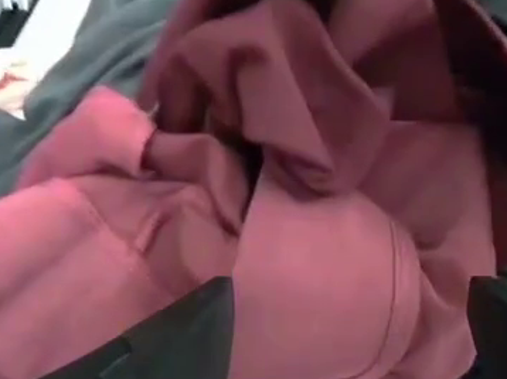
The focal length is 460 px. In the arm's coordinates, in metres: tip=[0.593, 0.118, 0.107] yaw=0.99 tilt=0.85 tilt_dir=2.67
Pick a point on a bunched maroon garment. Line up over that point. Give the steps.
Bunched maroon garment: pixel (325, 211)
Where the gripper would land: (353, 304)
Gap right in the image ≈ -0.006 m
Gap up in the image ≈ 0.024 m
Image right, in the arm's axes = (cos(yaw), sin(yaw)) = (cos(0.99), sin(0.99)) = (0.549, 0.836)
Image up, in the arm's axes = (-sin(yaw), cos(yaw)) = (-0.836, 0.549)
Move = gap right × image right + gap up × image up = -0.006 × (0.549, 0.836) + 0.024 × (-0.836, 0.549) = (-0.023, 0.008) m
Goal = tip + move = (0.593, 0.118) + (-0.023, 0.008) = (0.570, 0.126) m
Distance to move = √((-0.023)² + 0.008²) = 0.024 m
Already lined up (within 0.02 m)? 0.024 ≥ 0.02, so no
